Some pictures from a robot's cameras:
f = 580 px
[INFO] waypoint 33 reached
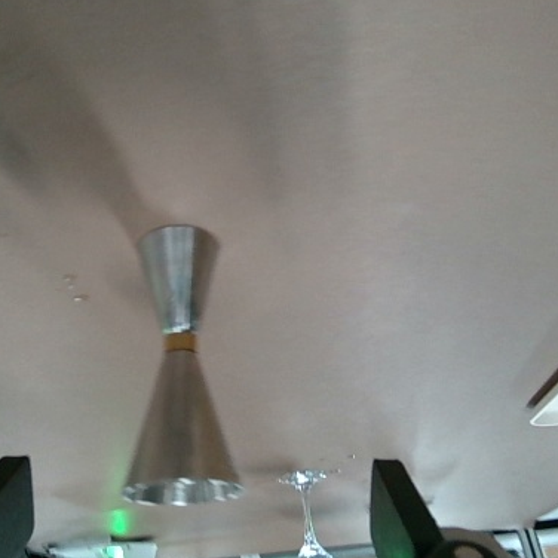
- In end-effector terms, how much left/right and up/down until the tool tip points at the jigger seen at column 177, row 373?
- 1.6 cm to the left and 1.3 cm up
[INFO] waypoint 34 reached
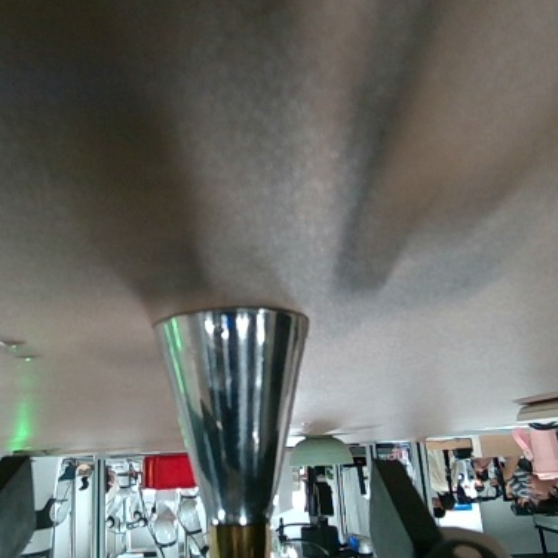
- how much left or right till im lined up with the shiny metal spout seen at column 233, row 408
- 0.9 cm to the right
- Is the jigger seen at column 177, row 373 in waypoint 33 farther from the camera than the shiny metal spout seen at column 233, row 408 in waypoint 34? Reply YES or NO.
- YES
